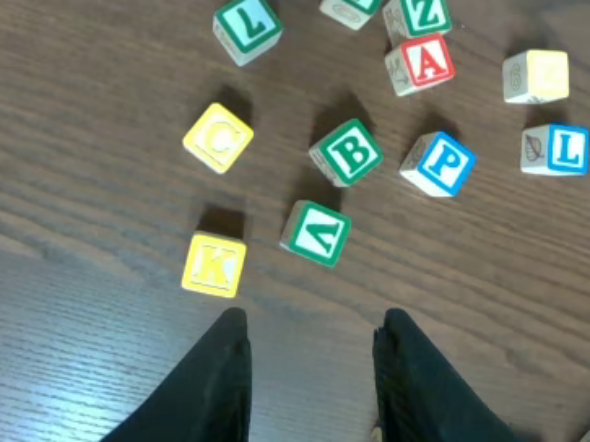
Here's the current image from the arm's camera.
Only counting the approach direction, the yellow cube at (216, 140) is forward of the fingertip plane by 19.8 centimetres.
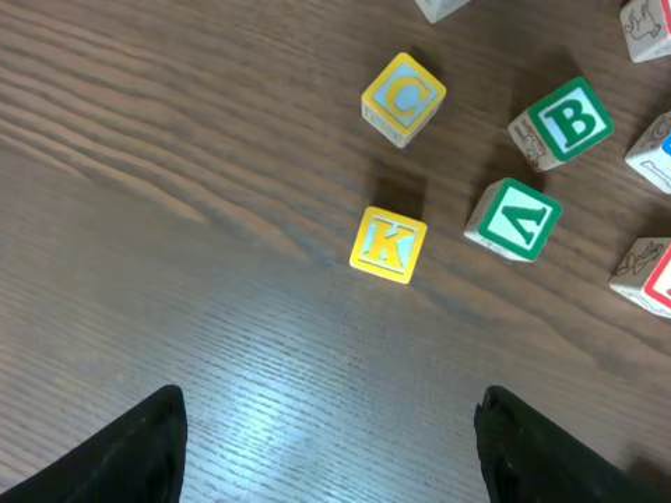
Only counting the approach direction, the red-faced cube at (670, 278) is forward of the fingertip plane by 10.8 centimetres.
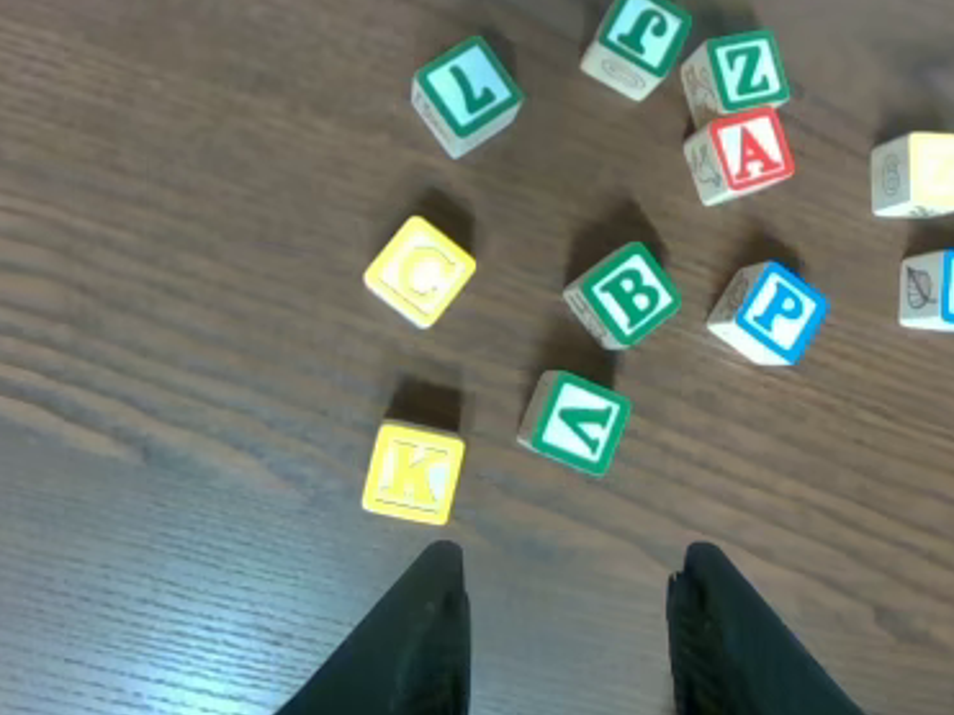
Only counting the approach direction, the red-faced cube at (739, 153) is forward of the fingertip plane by 24.6 centimetres.
